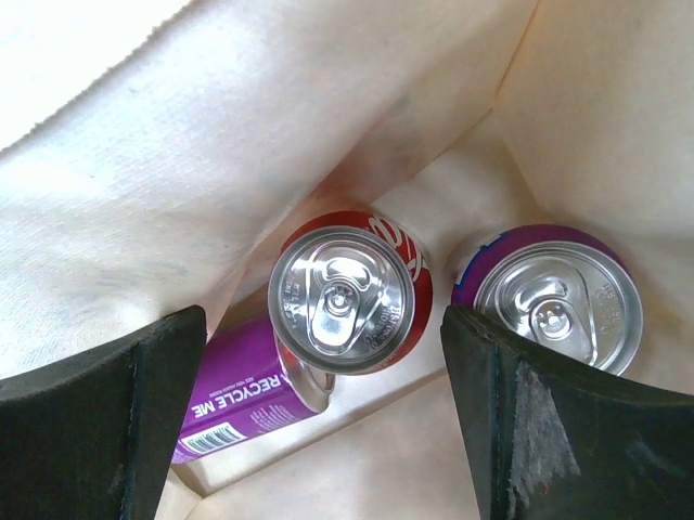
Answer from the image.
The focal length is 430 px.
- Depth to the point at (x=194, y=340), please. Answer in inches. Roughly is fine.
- 5 in.
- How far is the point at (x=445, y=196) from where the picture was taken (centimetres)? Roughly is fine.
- 23 cm.
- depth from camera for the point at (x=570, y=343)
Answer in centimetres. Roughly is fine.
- 14 cm.
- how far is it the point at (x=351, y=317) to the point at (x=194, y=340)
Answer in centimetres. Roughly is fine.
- 5 cm.
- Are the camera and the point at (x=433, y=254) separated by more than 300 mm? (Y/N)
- N.
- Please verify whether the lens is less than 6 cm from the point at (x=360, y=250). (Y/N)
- N.
